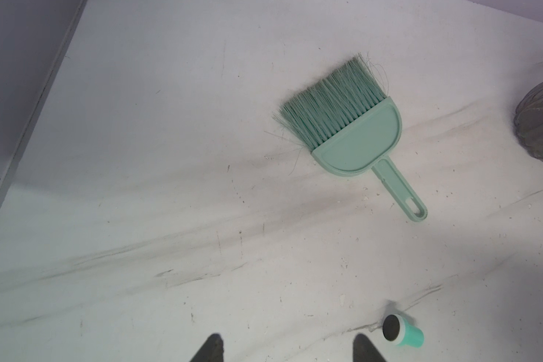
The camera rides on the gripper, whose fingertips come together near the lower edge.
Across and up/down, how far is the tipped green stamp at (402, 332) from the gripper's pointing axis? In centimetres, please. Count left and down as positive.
(-10.5, 11.5)

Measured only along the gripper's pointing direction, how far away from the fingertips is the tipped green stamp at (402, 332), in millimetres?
96

